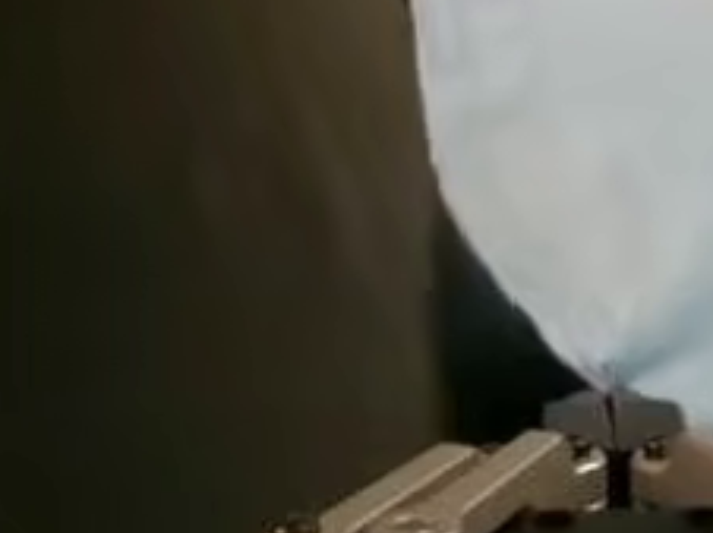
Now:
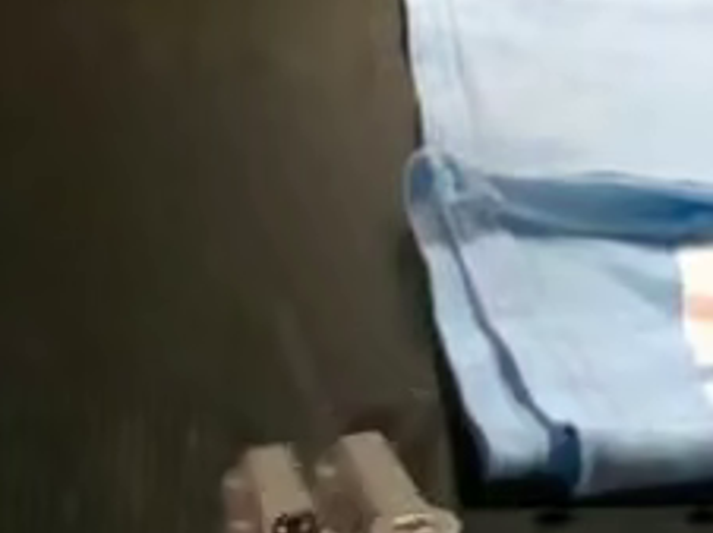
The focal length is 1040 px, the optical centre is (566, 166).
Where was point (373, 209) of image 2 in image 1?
[371, 32]
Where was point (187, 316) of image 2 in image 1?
[243, 103]
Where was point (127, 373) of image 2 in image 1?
[206, 137]
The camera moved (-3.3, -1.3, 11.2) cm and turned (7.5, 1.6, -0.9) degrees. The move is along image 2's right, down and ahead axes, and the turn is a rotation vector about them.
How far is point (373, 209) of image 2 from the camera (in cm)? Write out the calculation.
Same point in image 1: (371, 32)
Lens distortion: small
Without the rotation = (371, 32) rotated by (-7.5, -1.6, 0.9) degrees = (344, 165)
Disparity in y = 165 - 209 = -44 px
Pixels from centre = 165 - 166 = -1 px
Depth = (focal length * move down - pixels from centre * move ahead) / disparity = (1040 * (-1.3) - (-1) * 11.2) / (-44) = (-1352 - (-11.2)) / (-44) = -1340.8 / (-44) = 30.5 cm
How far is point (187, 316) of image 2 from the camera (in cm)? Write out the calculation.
Same point in image 1: (243, 103)
Lens distortion: small
Without the rotation = (243, 103) rotated by (-7.5, -1.6, 0.9) degrees = (211, 234)
Disparity in y = 234 - 316 = -82 px
Pixels from centre = 234 - 166 = 68 px
Depth = (focal length * move down - pixels from centre * move ahead) / disparity = (1040 * (-1.3) - 68 * 11.2) / (-82) = (-1352 - 761.6) / (-82) = -2113.6 / (-82) = 25.8 cm
